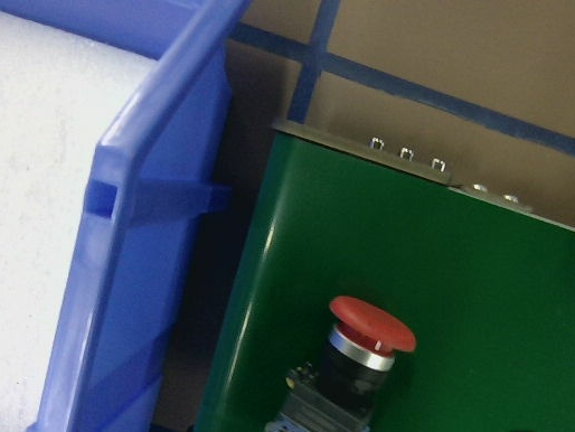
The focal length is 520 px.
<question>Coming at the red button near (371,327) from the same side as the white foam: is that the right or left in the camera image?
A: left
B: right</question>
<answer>A</answer>
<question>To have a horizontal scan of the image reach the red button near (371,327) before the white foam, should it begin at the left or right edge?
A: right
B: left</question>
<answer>A</answer>
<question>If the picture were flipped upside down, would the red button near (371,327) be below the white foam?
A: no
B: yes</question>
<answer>A</answer>
